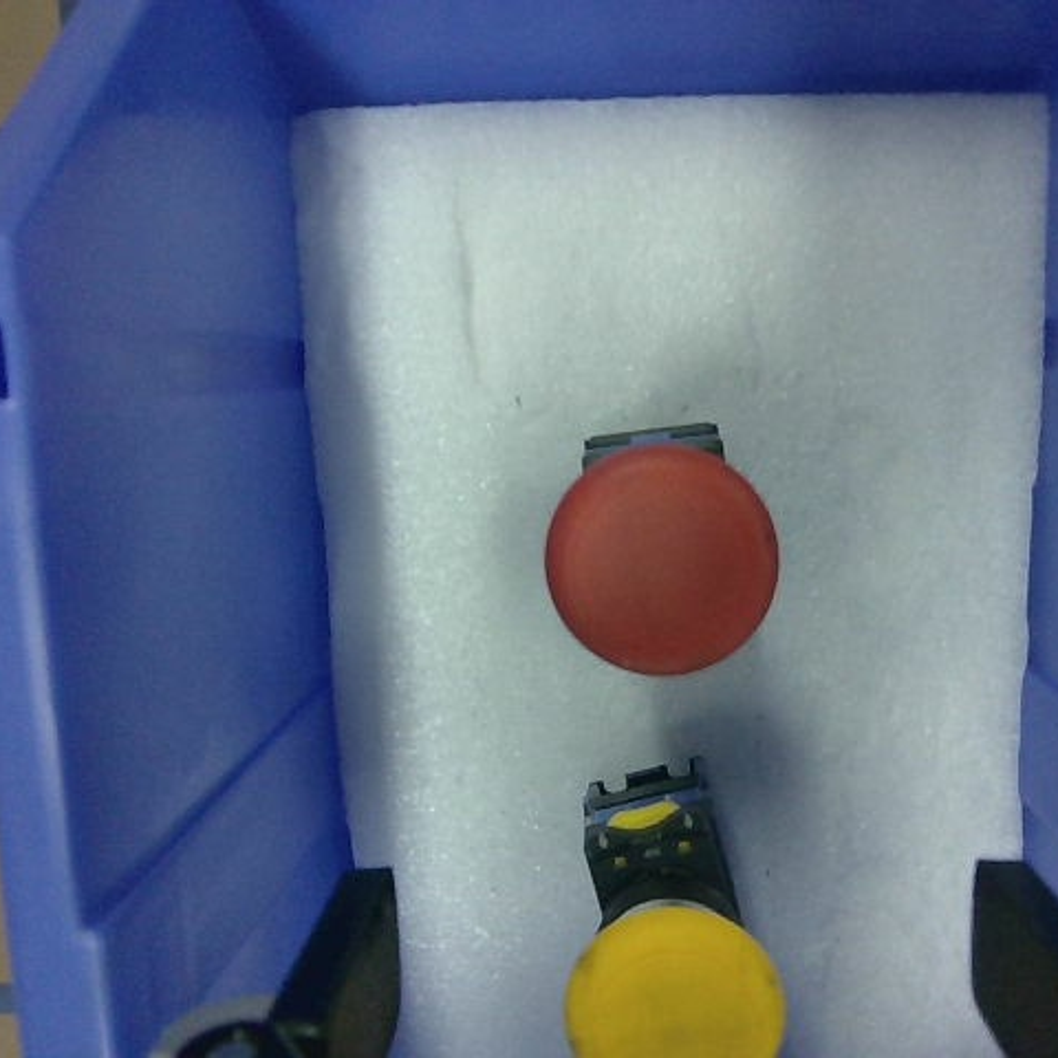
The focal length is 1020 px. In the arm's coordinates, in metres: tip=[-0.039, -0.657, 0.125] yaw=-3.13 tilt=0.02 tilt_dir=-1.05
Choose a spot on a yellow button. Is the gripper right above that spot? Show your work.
Yellow button: at (673, 981)
Spot straight below the gripper: (656, 731)
Offset right in the picture ≈ 0.000 m
Offset up in the picture ≈ -0.021 m
Picture right, in the arm's axes = (cos(yaw), sin(yaw)) = (cos(-3.13), sin(-3.13)) = (-1.000, -0.012)
Picture up, in the arm's axes = (-sin(yaw), cos(yaw)) = (0.012, -1.000)
Move = offset right · picture right + offset up · picture up = 0.000 · (-1.000, -0.012) + (-0.021) · (0.012, -1.000) = (0.000, 0.021) m
New position = tip + move = (-0.039, -0.657) + (0.000, 0.021) = (-0.039, -0.636) m
Distance to move = √(0.000² + 0.021²) = 0.021 m
Lined up (within 0.02 m)? 0.021 ≥ 0.02, so no
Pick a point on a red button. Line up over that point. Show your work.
Red button: at (664, 549)
Spot straight below the gripper: (656, 731)
Offset right in the picture ≈ -0.001 m
Offset up in the picture ≈ 0.054 m
Picture right, in the arm's axes = (cos(yaw), sin(yaw)) = (cos(-3.13), sin(-3.13)) = (-1.000, -0.012)
Picture up, in the arm's axes = (-sin(yaw), cos(yaw)) = (0.012, -1.000)
Move = offset right · picture right + offset up · picture up = -0.001 · (-1.000, -0.012) + 0.054 · (0.012, -1.000) = (0.002, -0.054) m
New position = tip + move = (-0.039, -0.657) + (0.002, -0.054) = (-0.037, -0.711) m
Distance to move = √(0.002² + (-0.054)²) = 0.054 m
Lined up before moving (within 0.02 m)? 0.054 ≥ 0.02, so no
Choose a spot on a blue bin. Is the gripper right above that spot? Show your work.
Blue bin: at (115, 276)
Spot straight below the gripper: (656, 731)
Offset right in the picture ≈ -0.087 m
Offset up in the picture ≈ 0.099 m
Picture right, in the arm's axes = (cos(yaw), sin(yaw)) = (cos(-3.13), sin(-3.13)) = (-1.000, -0.012)
Picture up, in the arm's axes = (-sin(yaw), cos(yaw)) = (0.012, -1.000)
Move = offset right · picture right + offset up · picture up = -0.087 · (-1.000, -0.012) + 0.099 · (0.012, -1.000) = (0.088, -0.098) m
New position = tip + move = (-0.039, -0.657) + (0.088, -0.098) = (0.049, -0.755) m
Distance to move = √(0.088² + (-0.098)²) = 0.132 m
Lined up (within 0.02 m)? 0.132 ≥ 0.02, so no
